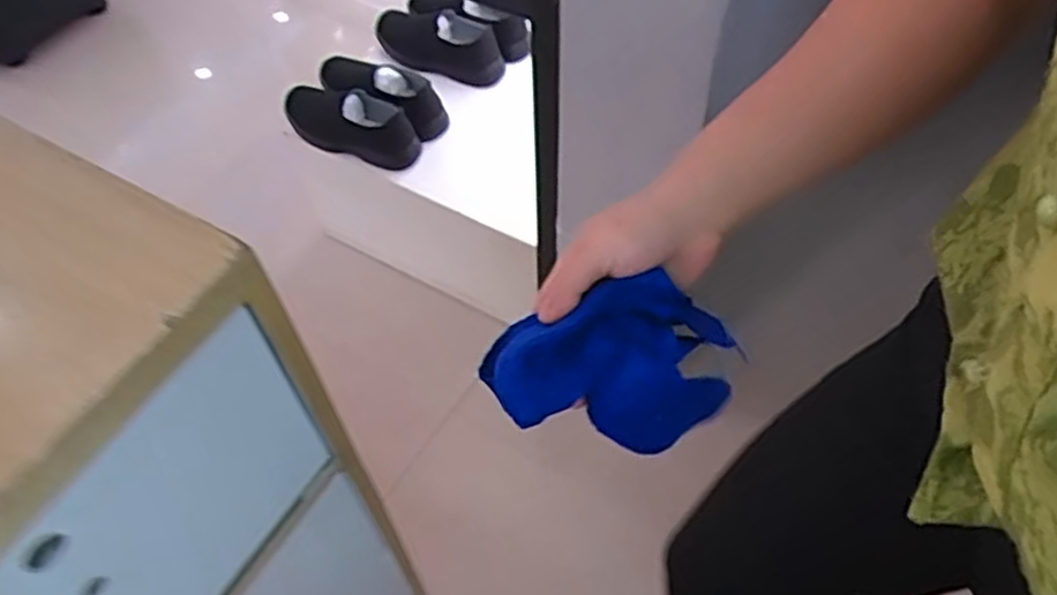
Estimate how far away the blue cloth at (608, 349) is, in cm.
46.5
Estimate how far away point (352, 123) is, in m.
1.449
